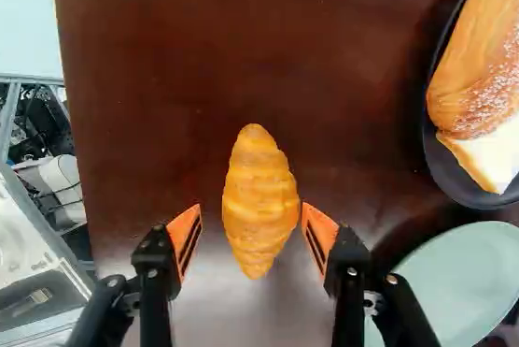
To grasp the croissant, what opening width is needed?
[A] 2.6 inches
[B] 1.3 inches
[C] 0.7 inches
[A]

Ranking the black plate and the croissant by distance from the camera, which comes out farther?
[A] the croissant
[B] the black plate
[B]

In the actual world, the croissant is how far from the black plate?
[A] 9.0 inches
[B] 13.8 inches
[A]

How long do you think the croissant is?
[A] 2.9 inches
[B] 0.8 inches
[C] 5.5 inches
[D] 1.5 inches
[C]

